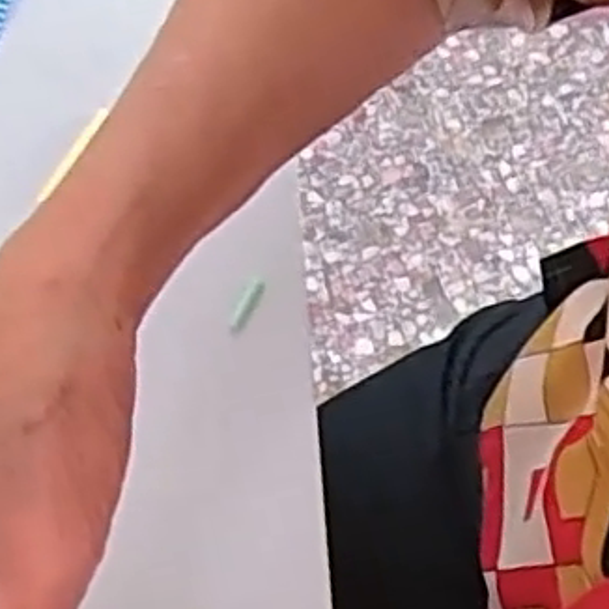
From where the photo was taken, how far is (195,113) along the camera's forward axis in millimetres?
288

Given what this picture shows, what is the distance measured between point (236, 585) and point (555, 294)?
198 millimetres

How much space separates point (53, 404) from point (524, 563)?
264 mm

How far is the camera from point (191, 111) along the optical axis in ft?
0.942

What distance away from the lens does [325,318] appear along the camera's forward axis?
1195mm

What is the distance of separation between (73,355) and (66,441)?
2.0cm

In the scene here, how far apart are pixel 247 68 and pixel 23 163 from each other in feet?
0.653

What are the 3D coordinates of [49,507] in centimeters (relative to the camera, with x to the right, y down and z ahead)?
(-5.6, 4.4, 23.1)

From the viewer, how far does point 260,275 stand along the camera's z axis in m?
0.431

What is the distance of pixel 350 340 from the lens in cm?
118.8

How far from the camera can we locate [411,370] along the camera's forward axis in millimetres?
606

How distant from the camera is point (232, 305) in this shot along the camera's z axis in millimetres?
427

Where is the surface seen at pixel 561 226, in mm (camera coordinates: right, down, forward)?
(296, -88, 1272)

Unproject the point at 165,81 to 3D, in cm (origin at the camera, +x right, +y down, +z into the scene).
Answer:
(-3.7, -5.9, 29.0)

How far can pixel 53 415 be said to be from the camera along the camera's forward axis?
0.770 feet

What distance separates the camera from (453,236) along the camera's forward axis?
49.48 inches
